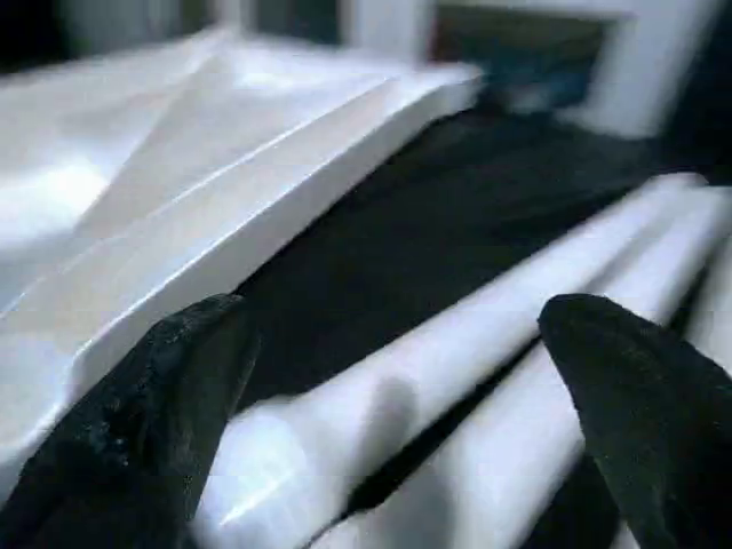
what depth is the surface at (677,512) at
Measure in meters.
Close to 0.064 m.
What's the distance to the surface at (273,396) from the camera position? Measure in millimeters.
Approximately 204 mm.
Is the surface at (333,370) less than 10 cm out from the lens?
no
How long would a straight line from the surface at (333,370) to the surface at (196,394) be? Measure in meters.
~0.146 m
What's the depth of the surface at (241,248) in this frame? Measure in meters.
0.252 m.
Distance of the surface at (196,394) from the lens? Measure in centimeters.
Around 7.3 cm.
